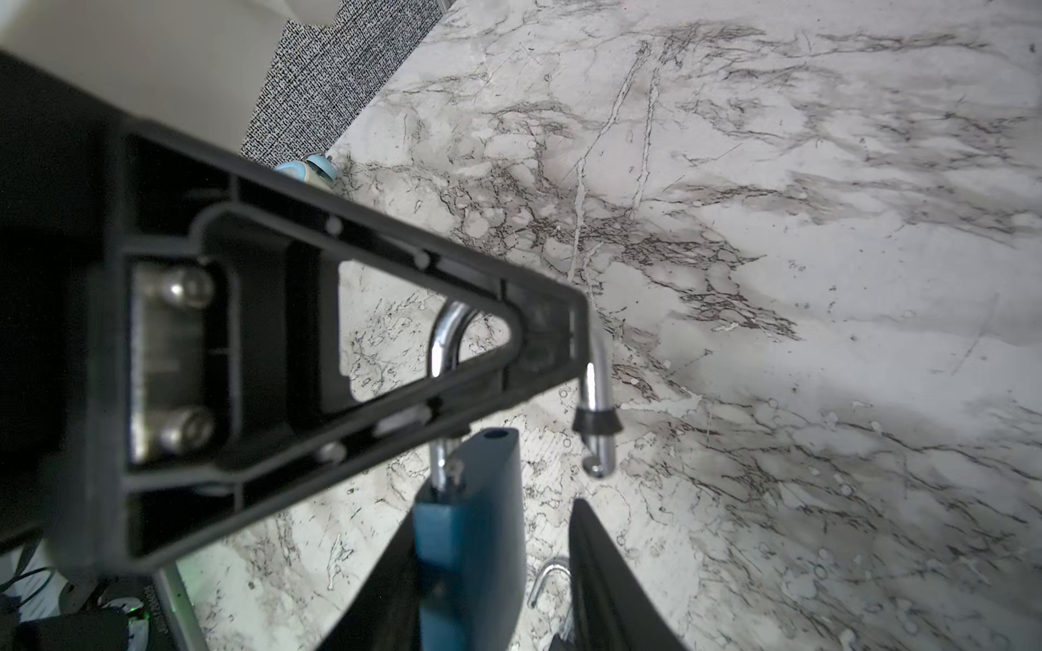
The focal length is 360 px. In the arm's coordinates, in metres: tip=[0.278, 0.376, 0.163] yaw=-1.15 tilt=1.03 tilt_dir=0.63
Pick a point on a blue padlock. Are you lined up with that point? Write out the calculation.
Blue padlock: pixel (468, 536)
Spot straight below the gripper: (501, 519)
Gap right in the picture ≈ 0.000 m
Gap up in the picture ≈ -0.003 m
Picture right, in the arm's axes = (cos(yaw), sin(yaw)) = (cos(-1.15), sin(-1.15)) = (0.408, -0.913)
Picture up, in the arm's axes = (-sin(yaw), cos(yaw)) = (0.913, 0.408)
Move = gap right × picture right + gap up × picture up = 0.000 × (0.408, -0.913) + (-0.003) × (0.913, 0.408) = (-0.003, -0.001) m
Goal = tip + move = (0.278, 0.376) + (-0.003, -0.001) = (0.275, 0.375) m
Distance to move = √((-0.003)² + (-0.001)²) = 0.003 m
Lined up (within 0.02 m)? 0.003 < 0.02, so yes
